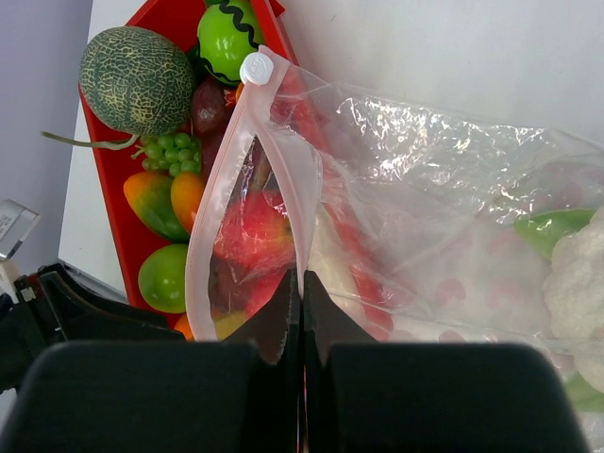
what's the real distance the point at 435,171 to the point at 431,191
Give it in cm. Answer in JSON.

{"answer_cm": 1.8}

What is the distance between the point at 559,239 and the point at 140,100, measured point to point, in cm? Answer in JSON.

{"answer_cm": 39.4}

The point at 91,158 vs the point at 431,191: is the first one nearer the camera? Answer in JSON.

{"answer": false}

Quick one: the point at 559,239 or the point at 27,123, which is farther out from the camera? Answer in JSON.

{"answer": "point at 27,123"}

Camera-to-point at 140,100 range, in cm? Answer in JSON.

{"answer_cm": 37.0}

Please compute the straight-line distance between the point at 27,123 and the point at 113,92. Give it in cm. Answer in JSON.

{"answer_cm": 37.1}

Estimate the camera's range to the point at 435,171. Give it in cm. Answer in JSON.

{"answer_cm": 33.3}

